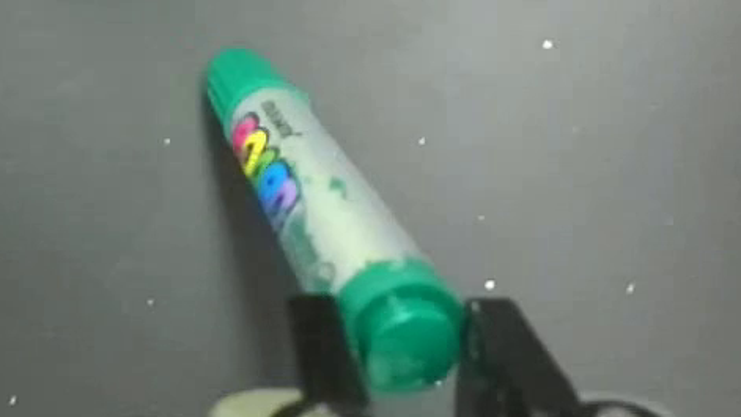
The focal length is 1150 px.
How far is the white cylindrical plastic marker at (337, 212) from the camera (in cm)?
19.9
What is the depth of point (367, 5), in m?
0.27
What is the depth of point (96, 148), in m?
0.28
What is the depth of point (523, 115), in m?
0.27
